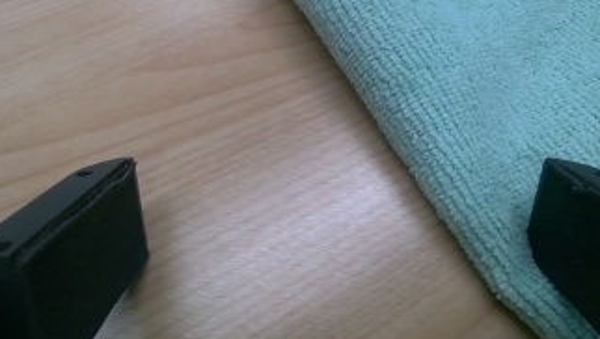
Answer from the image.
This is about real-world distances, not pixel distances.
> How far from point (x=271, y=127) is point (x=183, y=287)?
Looks like 0.047 meters.
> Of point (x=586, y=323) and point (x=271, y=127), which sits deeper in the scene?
It would be point (x=271, y=127).
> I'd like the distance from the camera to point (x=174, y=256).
Roughly 0.096 meters.
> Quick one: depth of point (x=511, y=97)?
About 0.102 meters.
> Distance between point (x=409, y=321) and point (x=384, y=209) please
I'd say 0.027 meters.
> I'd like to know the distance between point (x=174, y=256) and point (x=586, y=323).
About 0.089 meters.
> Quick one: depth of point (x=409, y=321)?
About 0.090 meters from the camera.
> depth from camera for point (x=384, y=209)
0.101 meters or so.
